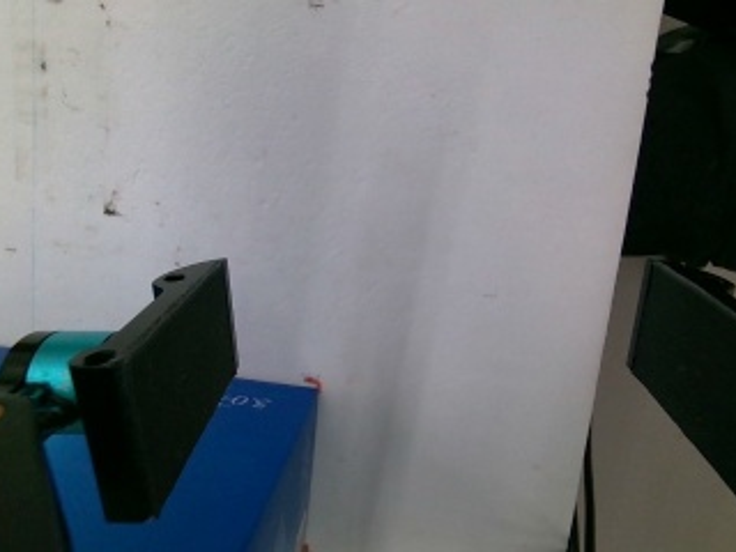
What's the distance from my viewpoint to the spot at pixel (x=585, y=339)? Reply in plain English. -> Seen from the camera, the spot at pixel (x=585, y=339) lies at a depth of 24.4 cm.
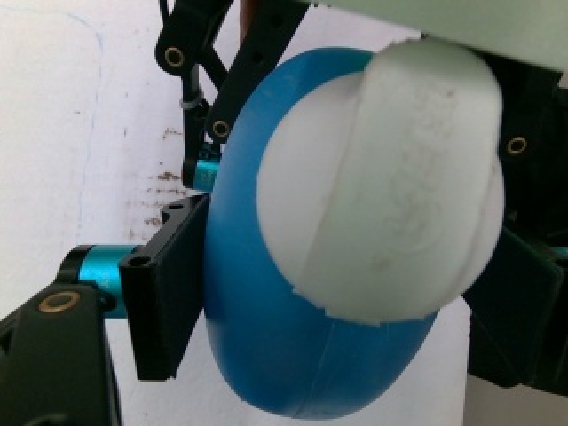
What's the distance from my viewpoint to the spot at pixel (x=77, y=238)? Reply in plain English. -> Seen from the camera, the spot at pixel (x=77, y=238) lies at a depth of 28.6 cm.
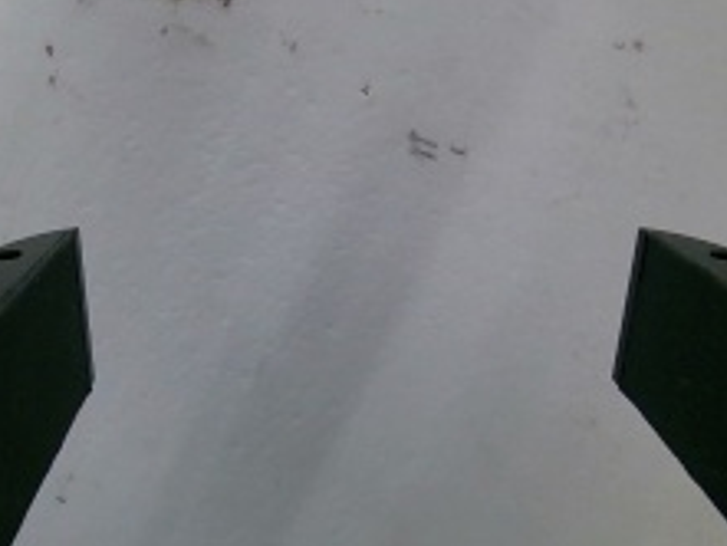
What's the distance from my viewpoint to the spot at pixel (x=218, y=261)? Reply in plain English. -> Seen from the camera, the spot at pixel (x=218, y=261) lies at a depth of 18.8 cm.
